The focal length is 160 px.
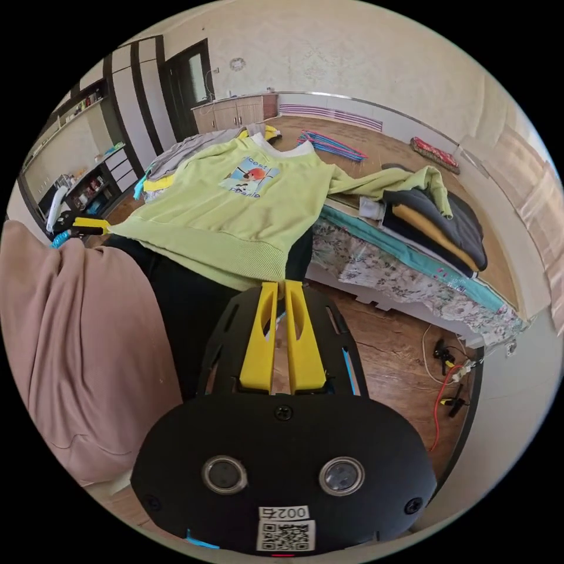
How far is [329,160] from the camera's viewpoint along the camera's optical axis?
631mm

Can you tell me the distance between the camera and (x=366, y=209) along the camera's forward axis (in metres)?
0.403

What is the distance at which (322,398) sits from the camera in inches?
1.89

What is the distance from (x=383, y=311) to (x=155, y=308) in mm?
1079

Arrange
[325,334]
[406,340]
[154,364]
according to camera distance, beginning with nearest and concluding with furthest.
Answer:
1. [325,334]
2. [154,364]
3. [406,340]

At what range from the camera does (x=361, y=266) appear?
0.567 meters

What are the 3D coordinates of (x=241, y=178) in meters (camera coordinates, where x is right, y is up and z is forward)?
(-0.141, 0.356, 0.479)

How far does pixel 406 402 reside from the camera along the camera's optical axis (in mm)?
642

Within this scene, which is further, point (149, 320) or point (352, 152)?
point (352, 152)

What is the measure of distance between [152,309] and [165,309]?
0.84 inches

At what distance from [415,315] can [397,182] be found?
0.823 metres

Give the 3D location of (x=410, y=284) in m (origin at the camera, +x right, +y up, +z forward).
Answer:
(0.477, 0.001, 0.506)

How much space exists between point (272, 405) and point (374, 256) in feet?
1.870

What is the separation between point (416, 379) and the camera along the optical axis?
69.5cm

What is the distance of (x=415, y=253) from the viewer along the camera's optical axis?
0.419m

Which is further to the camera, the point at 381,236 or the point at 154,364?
the point at 381,236

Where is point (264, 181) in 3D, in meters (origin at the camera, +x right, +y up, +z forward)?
(-0.061, 0.330, 0.469)

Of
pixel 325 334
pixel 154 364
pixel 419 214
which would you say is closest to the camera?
pixel 325 334

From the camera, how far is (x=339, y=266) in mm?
618

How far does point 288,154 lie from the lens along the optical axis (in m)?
0.543

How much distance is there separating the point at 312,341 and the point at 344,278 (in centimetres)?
61.9

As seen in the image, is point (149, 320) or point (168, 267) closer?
point (149, 320)

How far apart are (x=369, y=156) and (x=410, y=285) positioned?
80.3 cm
